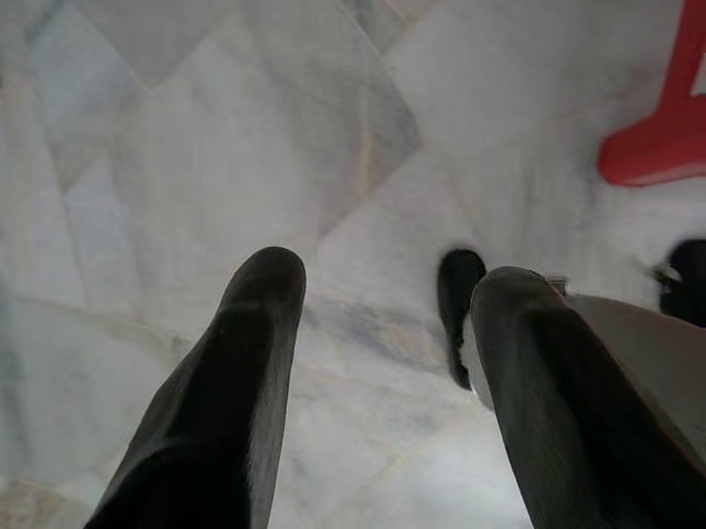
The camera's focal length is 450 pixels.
- 3D dist the surface at 344,501 to the surface at 660,237: 59.4 centimetres
- distant one of the surface at 307,36, the surface at 47,447: the surface at 47,447
- estimated depth of the surface at 460,504: 66.8 centimetres
- spatial distance the surface at 611,290 to the surface at 307,36: 55.1 centimetres
- the surface at 344,501 distance to camera: 68.9 centimetres
- the surface at 611,290 depth estimate: 61.4 centimetres
